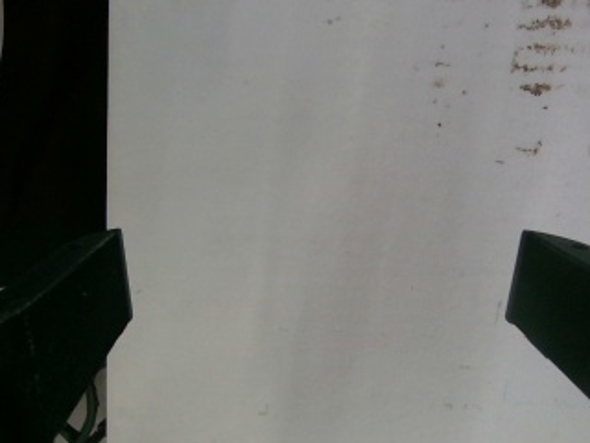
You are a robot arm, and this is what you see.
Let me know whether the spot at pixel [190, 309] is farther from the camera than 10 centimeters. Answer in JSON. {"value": true}
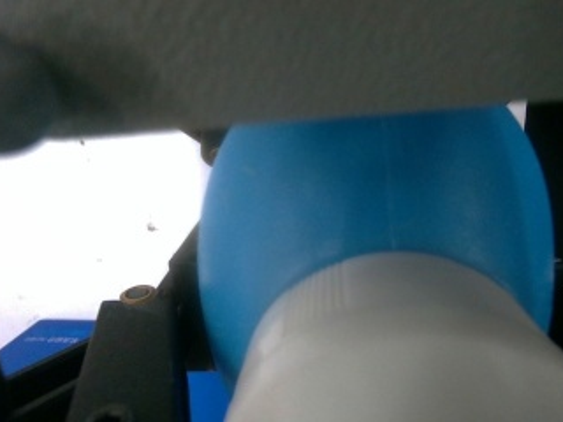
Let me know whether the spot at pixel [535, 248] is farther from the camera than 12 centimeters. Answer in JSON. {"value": false}
